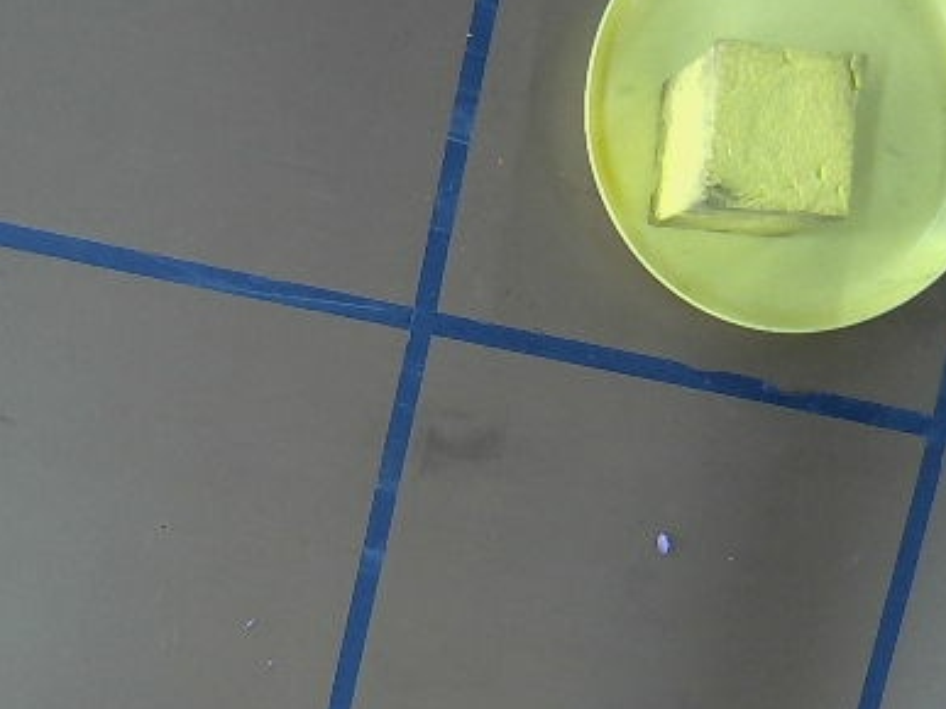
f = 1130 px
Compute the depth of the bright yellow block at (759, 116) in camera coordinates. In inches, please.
Roughly 16.6 inches.
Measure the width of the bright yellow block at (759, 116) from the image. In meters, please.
My estimate is 0.075 meters.
